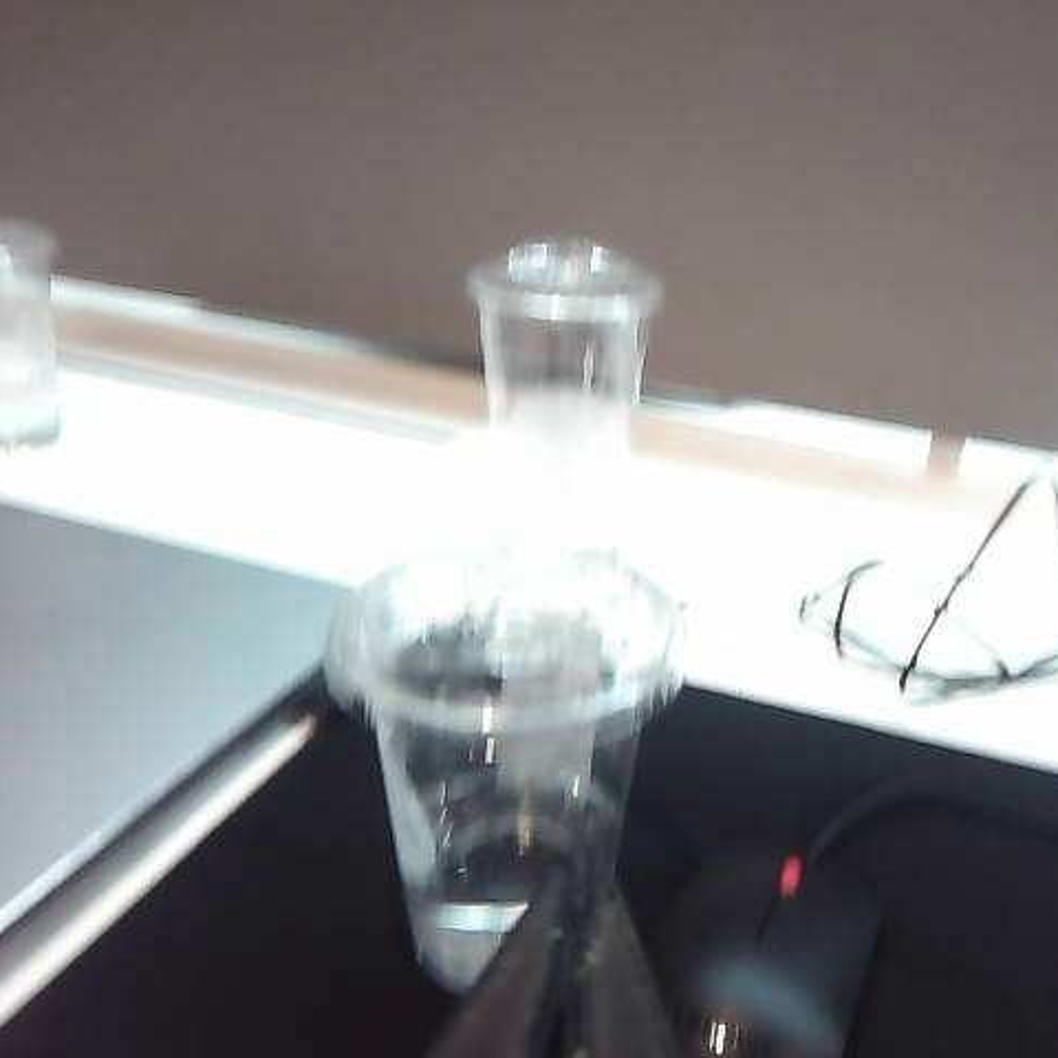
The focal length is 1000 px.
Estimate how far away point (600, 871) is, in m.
0.288
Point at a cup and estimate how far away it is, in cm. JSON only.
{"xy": [7, 342], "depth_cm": 58.6}
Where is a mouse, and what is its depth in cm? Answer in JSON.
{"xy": [770, 935], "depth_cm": 28.1}
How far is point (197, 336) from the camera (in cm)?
86.2
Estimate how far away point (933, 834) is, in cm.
36.4
